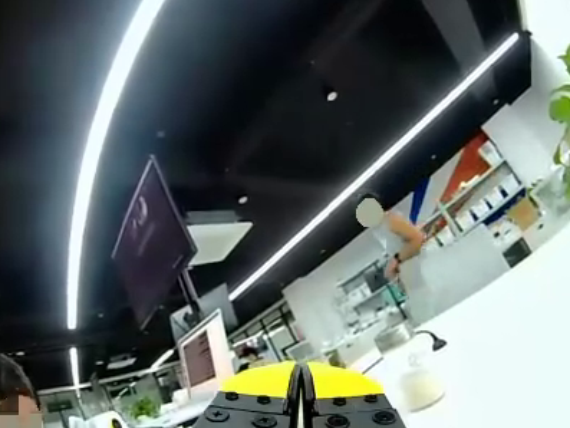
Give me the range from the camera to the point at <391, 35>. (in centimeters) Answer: 249.4 cm from the camera.
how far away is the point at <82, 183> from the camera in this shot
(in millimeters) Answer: Roughly 1982 mm.
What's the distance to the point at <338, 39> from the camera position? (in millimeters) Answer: About 2380 mm.
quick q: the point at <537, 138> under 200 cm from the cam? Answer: No
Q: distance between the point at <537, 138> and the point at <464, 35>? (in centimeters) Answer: Around 228.7 cm, point to point.
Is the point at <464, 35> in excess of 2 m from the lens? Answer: Yes
